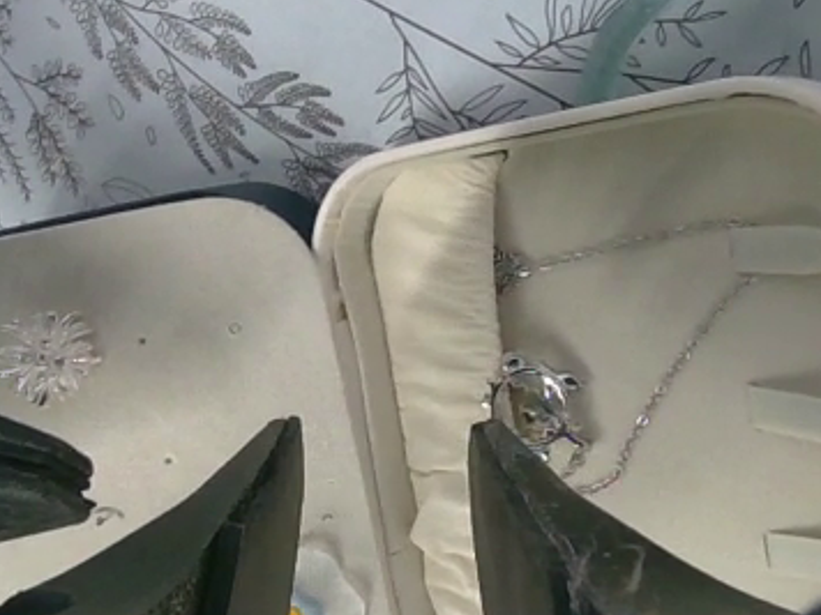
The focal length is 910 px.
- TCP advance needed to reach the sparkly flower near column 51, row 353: 3.5 cm.
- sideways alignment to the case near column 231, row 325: 3.2 cm left.
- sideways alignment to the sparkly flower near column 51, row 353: 7.1 cm left.
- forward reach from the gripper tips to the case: 3.5 cm.
